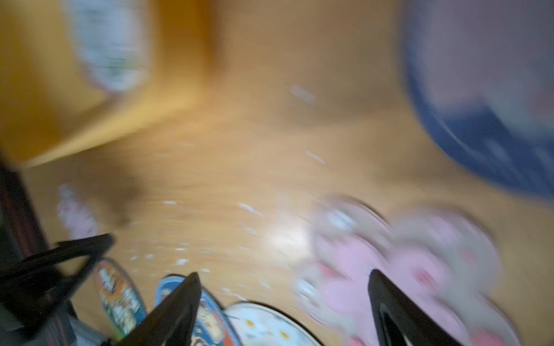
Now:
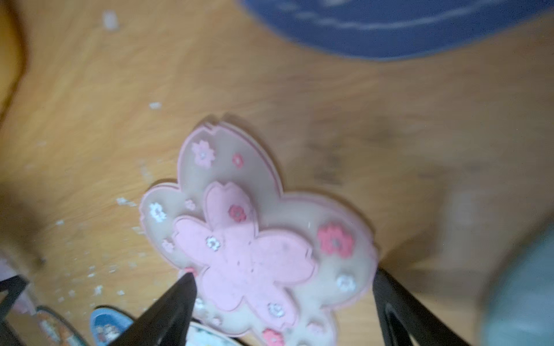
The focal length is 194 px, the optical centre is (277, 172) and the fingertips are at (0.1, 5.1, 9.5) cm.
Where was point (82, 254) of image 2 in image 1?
[180, 231]
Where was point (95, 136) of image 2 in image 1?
[244, 157]
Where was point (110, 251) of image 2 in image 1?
[212, 237]
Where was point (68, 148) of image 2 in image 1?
[213, 156]
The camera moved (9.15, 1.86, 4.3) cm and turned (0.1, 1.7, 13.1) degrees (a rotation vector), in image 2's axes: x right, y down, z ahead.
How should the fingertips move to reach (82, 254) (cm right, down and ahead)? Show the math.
In image 1: (180, 231)
Lens distortion: small
With the camera's turn undone = (180, 231) rotated by (-0.1, -1.7, -13.1) degrees = (189, 254)
Disparity in x = 189 - 82 = 107 px
Pixels from centre = 189 - 277 = -88 px
Depth = (focal length × move right - pixels from centre × move ahead) / disparity = (194 × 9.15 - (-88) × 4.3) / 107 = (1775.1 - (-378.4)) / 107 = 2153.5 / 107 = 20.1 cm
Right of the camera ≈ -20.3 cm
Down from the camera ≈ 8.0 cm
From the fingertips = (right, down, depth) - fingertips = (-20.3, 8.0, 20.1) - (0.1, 5.1, 9.5) = (-20.4, 2.9, 10.6) cm
Between the fingers? no
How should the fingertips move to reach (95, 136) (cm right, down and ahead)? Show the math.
In image 1: (244, 157)
Lens distortion: small
With the camera's turn undone = (244, 157) rotated by (-0.1, -1.7, -13.1) degrees = (236, 166)
Disparity in x = 236 - 95 = 141 px
Pixels from centre = 236 - 277 = -41 px
Depth = (focal length × move right - pixels from centre × move ahead) / disparity = (194 × 9.15 - (-41) × 4.3) / 141 = (1775.1 - (-176.3)) / 141 = 1951.4 / 141 = 13.8 cm
Right of the camera ≈ -13.0 cm
Down from the camera ≈ -2.4 cm
From the fingertips = (right, down, depth) - fingertips = (-13.0, -2.4, 13.8) - (0.1, 5.1, 9.5) = (-13.1, -7.5, 4.3) cm
Between the fingers? no
